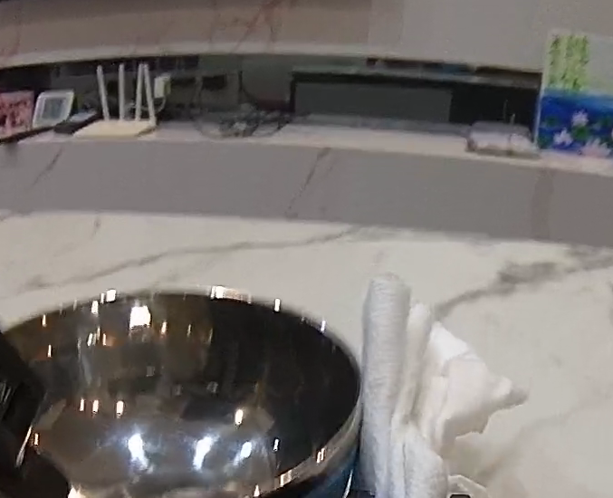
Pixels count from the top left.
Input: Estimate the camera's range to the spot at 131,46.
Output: 180.1 cm
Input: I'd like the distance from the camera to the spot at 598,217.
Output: 140.3 cm
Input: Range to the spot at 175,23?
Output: 175.4 cm
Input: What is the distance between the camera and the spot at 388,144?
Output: 153.6 cm
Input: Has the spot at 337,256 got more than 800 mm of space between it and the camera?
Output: No
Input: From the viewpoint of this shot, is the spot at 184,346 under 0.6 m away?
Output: Yes
